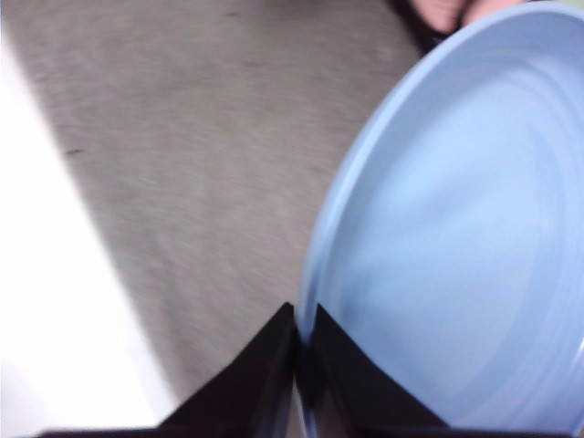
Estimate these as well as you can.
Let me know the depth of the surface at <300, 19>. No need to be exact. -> 34 cm
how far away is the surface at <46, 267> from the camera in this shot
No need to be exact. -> 25 cm
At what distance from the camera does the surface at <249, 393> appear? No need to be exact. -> 8 cm
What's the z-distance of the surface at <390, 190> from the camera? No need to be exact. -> 15 cm
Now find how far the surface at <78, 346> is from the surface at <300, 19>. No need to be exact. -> 29 cm
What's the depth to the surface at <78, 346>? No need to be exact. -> 24 cm
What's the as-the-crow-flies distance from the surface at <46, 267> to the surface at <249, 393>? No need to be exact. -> 23 cm
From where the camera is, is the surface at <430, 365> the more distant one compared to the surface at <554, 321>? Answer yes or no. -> no
